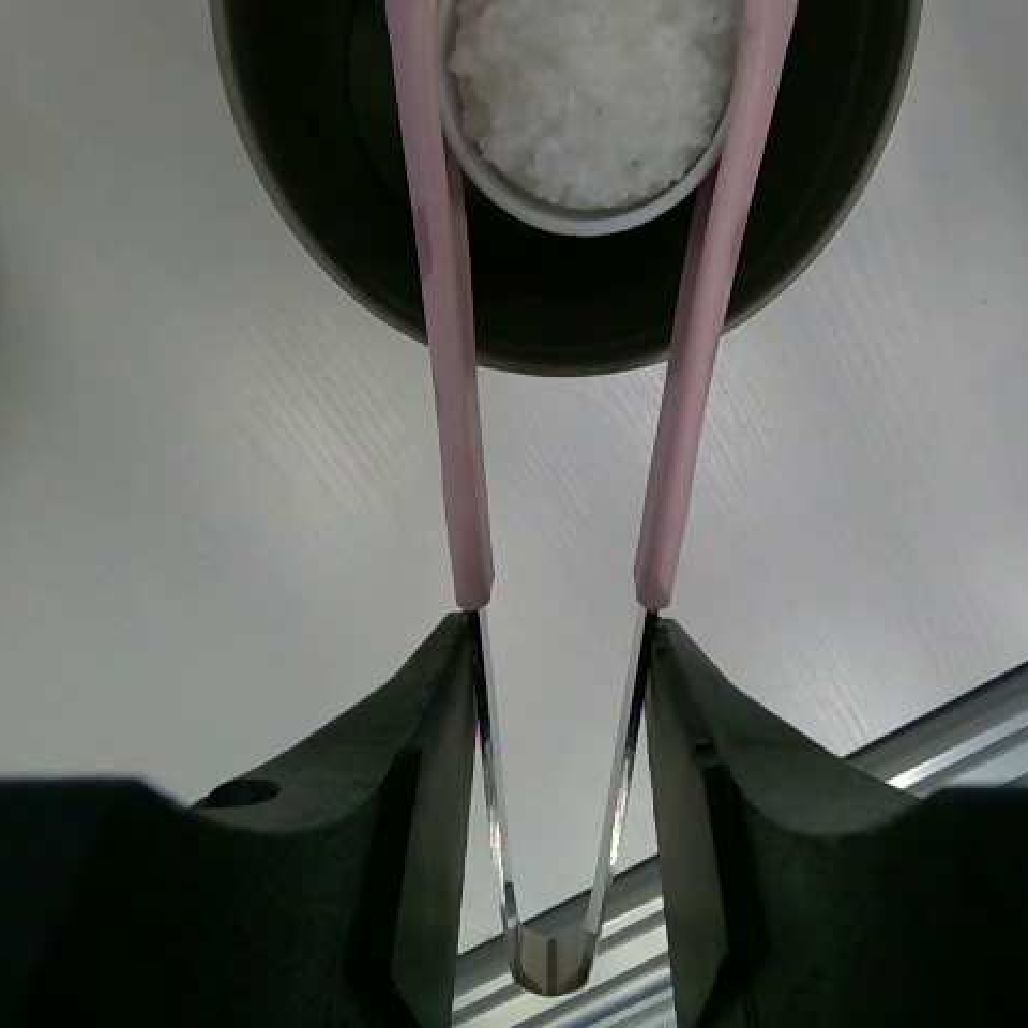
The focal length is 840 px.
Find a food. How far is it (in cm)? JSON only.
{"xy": [592, 97], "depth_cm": 11.1}
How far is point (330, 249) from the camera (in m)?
0.130
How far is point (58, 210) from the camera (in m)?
0.255
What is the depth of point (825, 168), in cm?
14.0
